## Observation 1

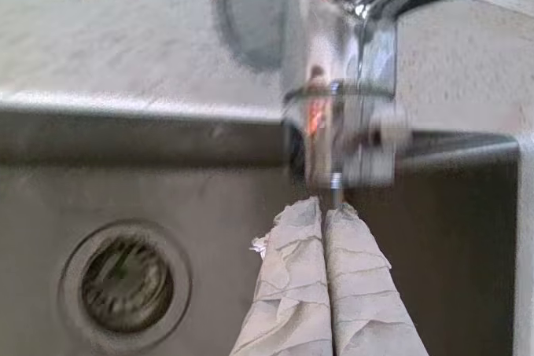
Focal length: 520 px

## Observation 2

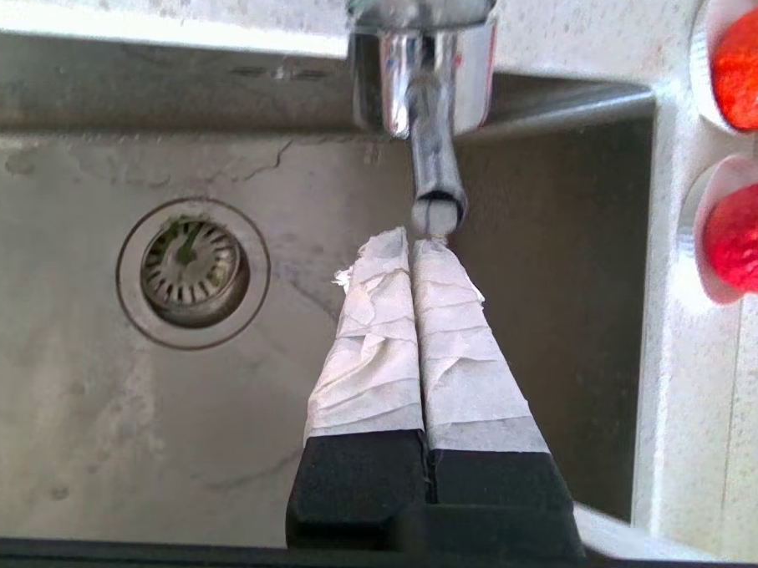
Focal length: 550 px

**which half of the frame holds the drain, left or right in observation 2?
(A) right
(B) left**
(B) left

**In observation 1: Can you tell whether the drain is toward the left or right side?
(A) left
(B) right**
(A) left

